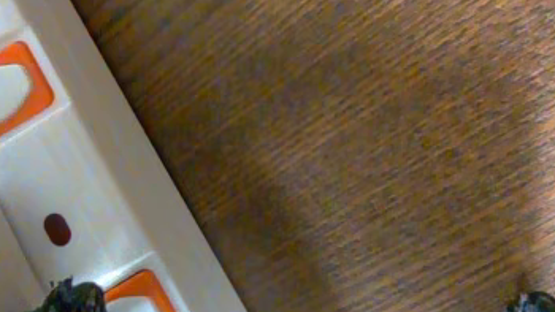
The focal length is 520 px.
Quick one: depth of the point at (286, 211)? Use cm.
11.5 cm.

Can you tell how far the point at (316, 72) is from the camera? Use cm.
10.8 cm.

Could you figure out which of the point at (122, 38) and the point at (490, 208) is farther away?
The point at (122, 38).

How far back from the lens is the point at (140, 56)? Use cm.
12.4 cm.

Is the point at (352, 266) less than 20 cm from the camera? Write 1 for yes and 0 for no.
1

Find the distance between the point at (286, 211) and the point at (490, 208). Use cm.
4.3 cm.

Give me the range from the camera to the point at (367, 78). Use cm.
10.4 cm.

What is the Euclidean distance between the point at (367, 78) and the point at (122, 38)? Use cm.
6.1 cm.

